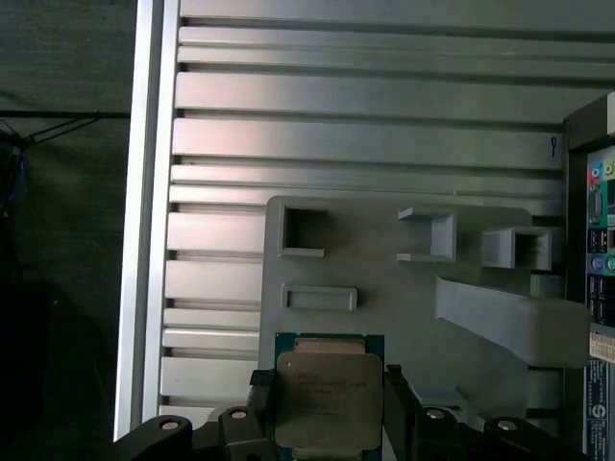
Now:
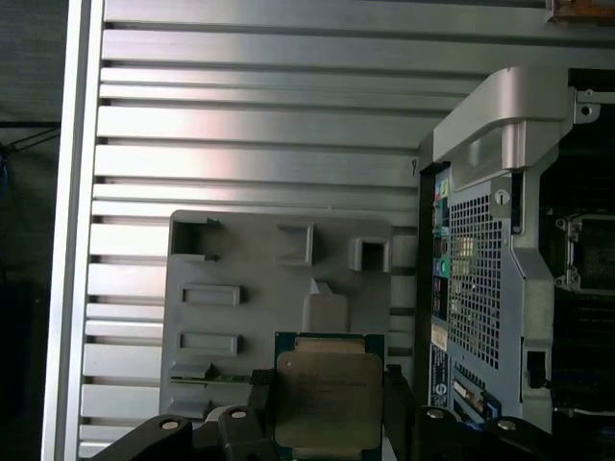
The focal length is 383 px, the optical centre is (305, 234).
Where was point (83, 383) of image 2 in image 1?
[160, 404]
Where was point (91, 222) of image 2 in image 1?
[169, 210]
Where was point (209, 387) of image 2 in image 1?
hidden
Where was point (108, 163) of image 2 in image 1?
[187, 142]
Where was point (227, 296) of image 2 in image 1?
[341, 299]
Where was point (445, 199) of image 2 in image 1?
[611, 181]
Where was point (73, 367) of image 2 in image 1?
[148, 383]
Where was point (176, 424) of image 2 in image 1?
on the gripper
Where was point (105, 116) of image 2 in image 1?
[183, 86]
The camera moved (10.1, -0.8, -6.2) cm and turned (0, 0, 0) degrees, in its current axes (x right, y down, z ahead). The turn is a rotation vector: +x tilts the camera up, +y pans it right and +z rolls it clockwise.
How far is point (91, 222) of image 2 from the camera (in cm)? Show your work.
Same point in image 1: (169, 210)
Lens distortion: small
Without the rotation = (169, 210) rotated by (0, 0, 0) degrees = (169, 210)
Shift in x = 169 - 91 = 78 px
Pixels from centre = 169 - 305 = -136 px
Depth = (focal length * move right - pixels from centre * move ahead) / shift = (383 * 10.1 - (-136) * (-6.2)) / 78 = (3868.3 - 843.2) / 78 = 3025.1 / 78 = 38.8 cm
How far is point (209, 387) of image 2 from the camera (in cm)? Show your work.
Same point in image 1: hidden, so can't triangulate
Depth ~ 36.5 cm
